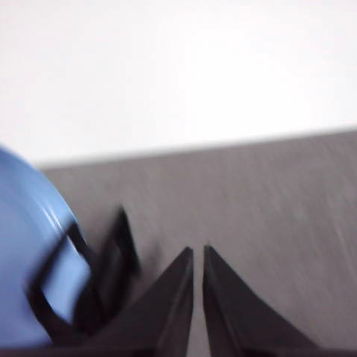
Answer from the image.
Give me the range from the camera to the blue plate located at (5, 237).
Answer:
0.338 meters.
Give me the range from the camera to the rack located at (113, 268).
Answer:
0.317 meters.
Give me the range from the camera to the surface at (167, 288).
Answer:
0.090 meters.
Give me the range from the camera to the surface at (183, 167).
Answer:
0.661 meters.
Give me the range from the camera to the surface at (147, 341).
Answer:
0.069 meters.
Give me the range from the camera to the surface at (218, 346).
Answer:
0.088 meters.
